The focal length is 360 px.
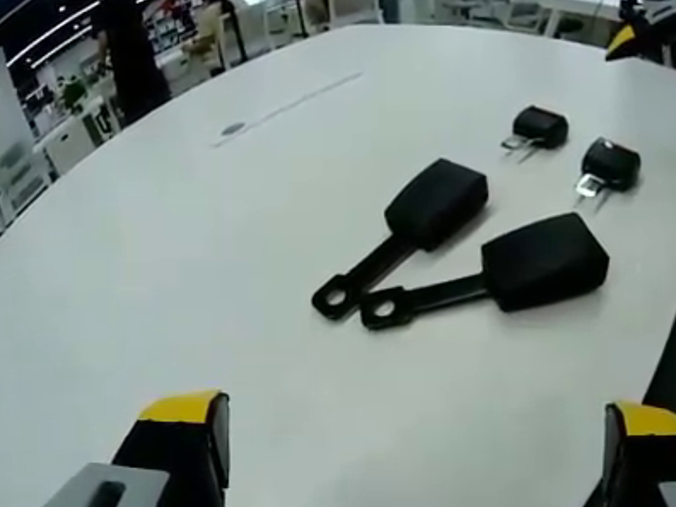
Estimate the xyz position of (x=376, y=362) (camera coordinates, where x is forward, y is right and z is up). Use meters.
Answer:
(0.212, 0.021, -0.066)

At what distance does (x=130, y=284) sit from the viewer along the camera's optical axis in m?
0.329

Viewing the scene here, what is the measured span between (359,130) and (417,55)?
0.309m

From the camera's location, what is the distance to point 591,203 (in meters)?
0.246

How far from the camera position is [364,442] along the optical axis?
0.589 feet

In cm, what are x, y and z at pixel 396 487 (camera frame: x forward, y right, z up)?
(15.8, 2.4, -12.0)

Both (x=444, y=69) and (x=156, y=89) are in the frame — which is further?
(x=156, y=89)

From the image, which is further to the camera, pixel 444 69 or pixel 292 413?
pixel 444 69

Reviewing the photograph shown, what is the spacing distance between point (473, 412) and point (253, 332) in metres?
0.156

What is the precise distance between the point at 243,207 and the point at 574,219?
30.2 cm

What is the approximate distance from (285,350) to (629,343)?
21.9 centimetres

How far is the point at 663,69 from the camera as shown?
0.406 m

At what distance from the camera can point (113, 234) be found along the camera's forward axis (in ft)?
1.344

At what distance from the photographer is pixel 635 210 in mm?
226

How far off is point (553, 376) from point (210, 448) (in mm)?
178

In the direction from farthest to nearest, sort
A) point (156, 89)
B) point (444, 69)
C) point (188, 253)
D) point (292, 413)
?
point (156, 89) → point (444, 69) → point (188, 253) → point (292, 413)

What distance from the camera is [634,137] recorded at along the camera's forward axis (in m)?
0.290

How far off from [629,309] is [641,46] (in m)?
0.262

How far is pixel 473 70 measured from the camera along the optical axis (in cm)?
49.4

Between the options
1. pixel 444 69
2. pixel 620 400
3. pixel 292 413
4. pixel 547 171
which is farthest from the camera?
pixel 444 69

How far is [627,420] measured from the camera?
0.073m

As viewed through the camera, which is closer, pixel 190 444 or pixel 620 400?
pixel 190 444

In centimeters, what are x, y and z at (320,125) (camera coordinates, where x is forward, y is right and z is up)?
(45.7, -2.8, 16.6)
